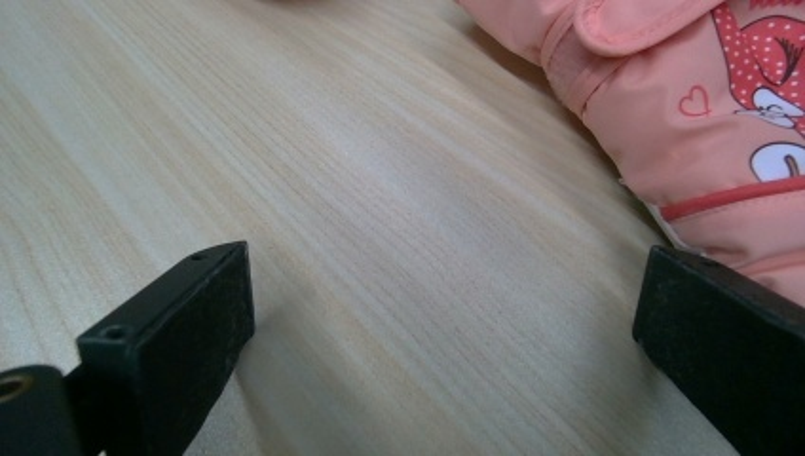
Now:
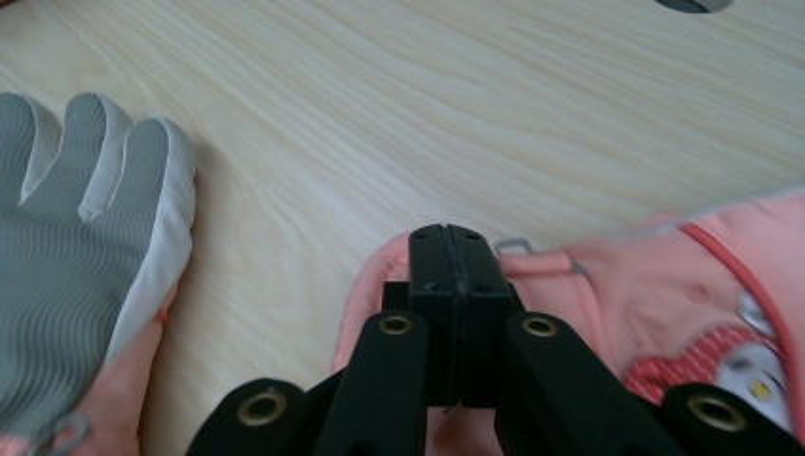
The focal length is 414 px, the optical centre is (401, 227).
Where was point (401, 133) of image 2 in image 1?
out of view
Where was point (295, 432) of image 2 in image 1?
on the gripper
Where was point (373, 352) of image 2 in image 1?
on the gripper
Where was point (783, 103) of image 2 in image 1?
out of view
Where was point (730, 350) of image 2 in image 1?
out of view
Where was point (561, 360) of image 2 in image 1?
on the gripper
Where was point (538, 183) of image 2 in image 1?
out of view
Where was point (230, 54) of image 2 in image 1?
out of view
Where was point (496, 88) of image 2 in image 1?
out of view
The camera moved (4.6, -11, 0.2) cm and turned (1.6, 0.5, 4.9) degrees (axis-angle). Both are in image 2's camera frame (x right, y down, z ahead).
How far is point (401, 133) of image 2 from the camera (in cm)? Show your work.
Match in image 1: out of view, so can't triangulate
Depth by eye ~ 19.2 cm
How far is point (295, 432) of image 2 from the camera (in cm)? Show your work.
Match in image 1: it moves with the camera, so can't triangulate
Depth by eye ~ 5.4 cm
